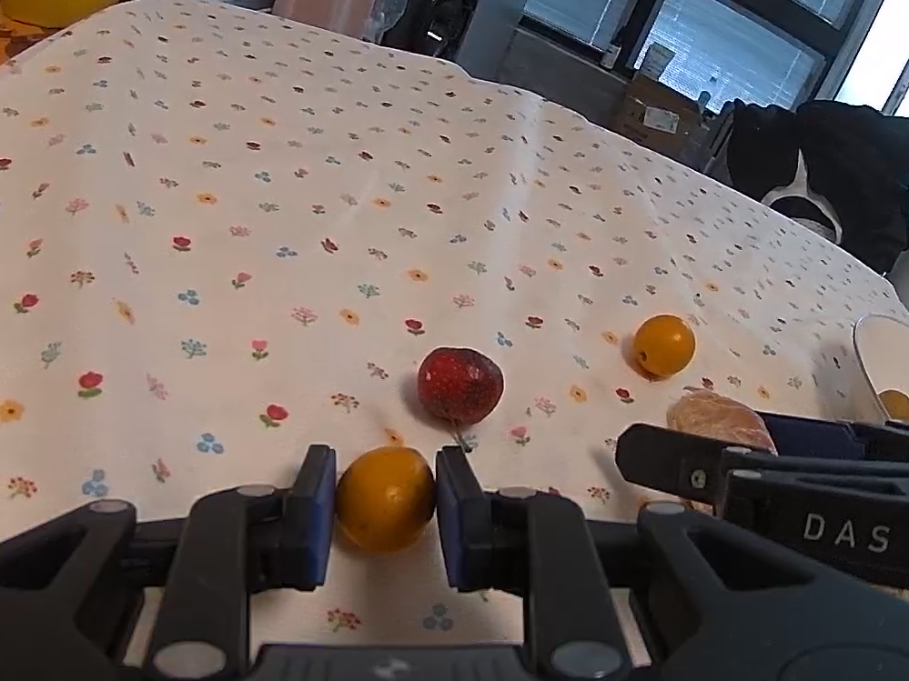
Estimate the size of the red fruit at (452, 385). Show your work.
Physical span ≈ 2.5 cm
Edges: (417, 384), (502, 388)
Span in pixels = √((502 − 417)² + (388 − 384)²) = 85 px
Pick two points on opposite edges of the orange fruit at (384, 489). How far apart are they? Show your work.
Physical span ≈ 2.3 cm
Edges: (384, 445), (384, 551)
Span in pixels = 551 − 445 = 106 px
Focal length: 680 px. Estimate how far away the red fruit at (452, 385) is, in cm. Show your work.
Depth = focal length × physical span ÷ span in pixels = 680 × 2.5 ÷ 85 = 20.0 cm
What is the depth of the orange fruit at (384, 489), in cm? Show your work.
Depth = focal length × physical span ÷ span in pixels = 680 × 2.3 ÷ 106 = 14.8 cm
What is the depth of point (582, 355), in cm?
25.9
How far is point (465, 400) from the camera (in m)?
0.19
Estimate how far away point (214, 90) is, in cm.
33.8
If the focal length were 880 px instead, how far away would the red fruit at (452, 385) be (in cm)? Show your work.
Depth = focal length × physical span ÷ span in pixels = 880 × 2.5 ÷ 85 = 25.9 cm
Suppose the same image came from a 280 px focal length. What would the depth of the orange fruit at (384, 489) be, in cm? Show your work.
Depth = focal length × physical span ÷ span in pixels = 280 × 2.3 ÷ 106 = 6.1 cm
